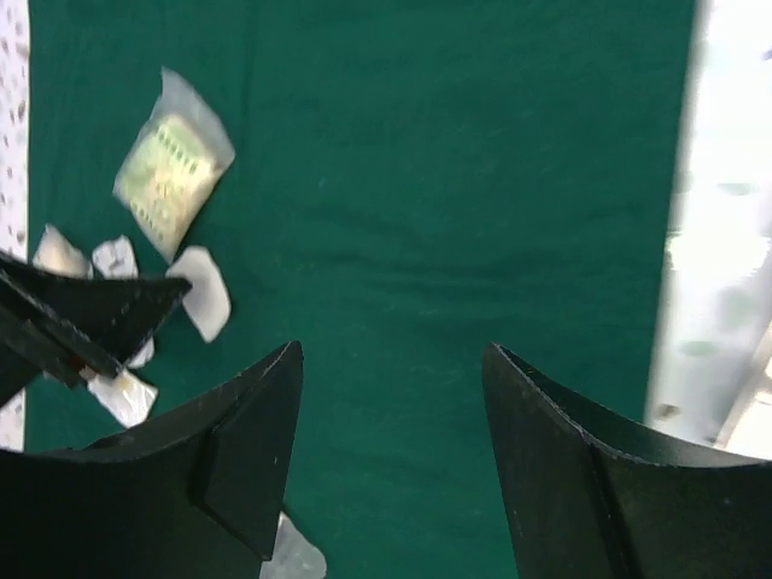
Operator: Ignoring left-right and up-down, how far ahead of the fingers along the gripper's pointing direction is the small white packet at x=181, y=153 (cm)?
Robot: 23 centimetres along the approach axis.
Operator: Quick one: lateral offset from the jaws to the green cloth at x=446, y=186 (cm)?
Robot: Roughly 3 centimetres right.
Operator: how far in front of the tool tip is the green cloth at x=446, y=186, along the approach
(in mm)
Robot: Roughly 149 millimetres.
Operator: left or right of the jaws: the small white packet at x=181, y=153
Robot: It's left for the small white packet at x=181, y=153.
